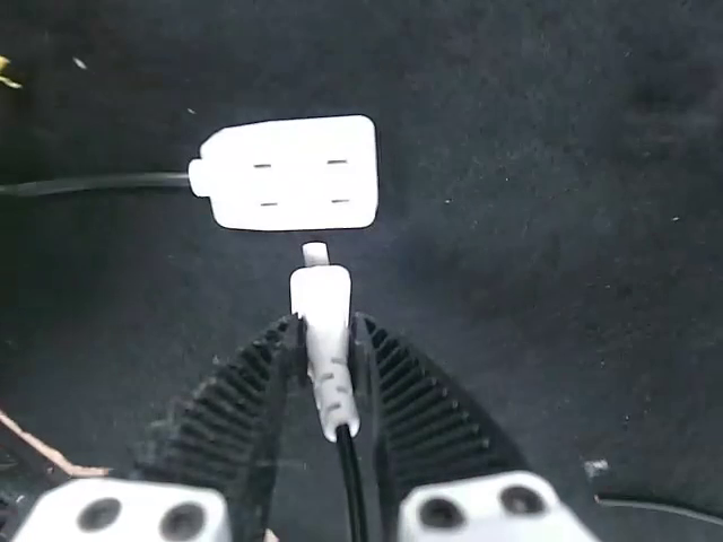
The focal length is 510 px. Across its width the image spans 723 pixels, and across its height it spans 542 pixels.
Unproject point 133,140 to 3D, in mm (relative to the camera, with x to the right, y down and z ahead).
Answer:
(-70, -39, 163)

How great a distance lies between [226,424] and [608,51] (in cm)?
14.0

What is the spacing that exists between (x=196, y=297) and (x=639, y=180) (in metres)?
0.16

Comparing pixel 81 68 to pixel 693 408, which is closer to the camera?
pixel 81 68

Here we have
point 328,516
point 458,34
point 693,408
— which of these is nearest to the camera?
point 458,34

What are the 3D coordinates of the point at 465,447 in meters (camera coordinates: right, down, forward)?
(0.019, 0.031, 0.088)

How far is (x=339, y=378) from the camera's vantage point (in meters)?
0.12

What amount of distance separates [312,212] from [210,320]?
71 mm

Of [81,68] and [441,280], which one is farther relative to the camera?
[441,280]

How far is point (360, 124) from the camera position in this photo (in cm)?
14.4

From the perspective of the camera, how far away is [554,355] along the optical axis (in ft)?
0.64

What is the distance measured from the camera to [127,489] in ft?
0.25

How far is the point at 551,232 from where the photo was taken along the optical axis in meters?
0.17

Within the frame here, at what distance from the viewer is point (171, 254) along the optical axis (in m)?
0.18

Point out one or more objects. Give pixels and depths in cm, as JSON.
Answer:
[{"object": "white outlet socket", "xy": [288, 172], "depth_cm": 14.6}, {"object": "white two-prong plug", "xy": [323, 311], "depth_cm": 13.2}]

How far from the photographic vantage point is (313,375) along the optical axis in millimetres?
128

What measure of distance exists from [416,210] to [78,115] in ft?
0.36

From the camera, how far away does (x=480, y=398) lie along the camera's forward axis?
0.21 m
